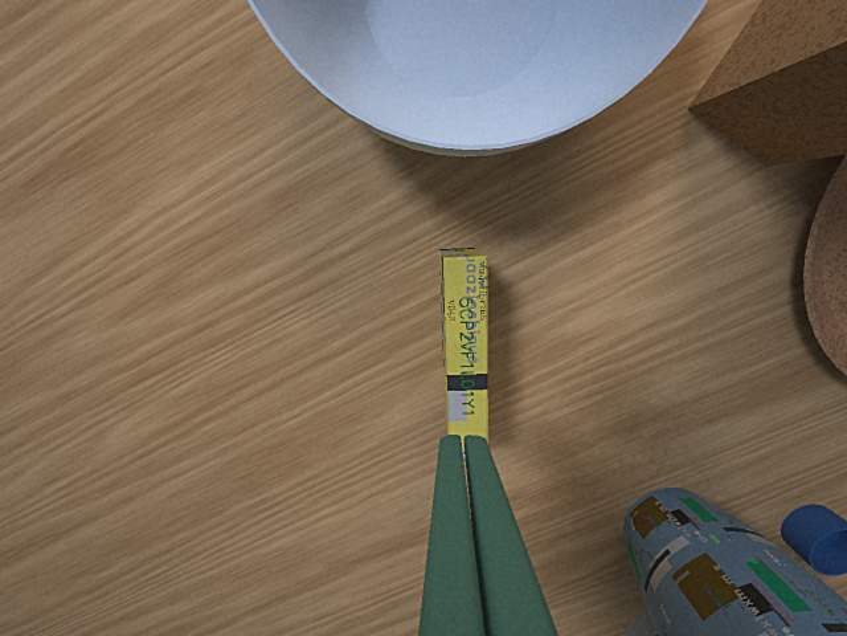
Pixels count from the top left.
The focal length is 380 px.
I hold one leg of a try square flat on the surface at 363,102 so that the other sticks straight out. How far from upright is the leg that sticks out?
59°
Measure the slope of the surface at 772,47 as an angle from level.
90°
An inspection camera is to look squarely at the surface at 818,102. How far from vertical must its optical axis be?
90°
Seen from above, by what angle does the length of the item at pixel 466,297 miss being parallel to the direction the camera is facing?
5°
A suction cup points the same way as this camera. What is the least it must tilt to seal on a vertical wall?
76°
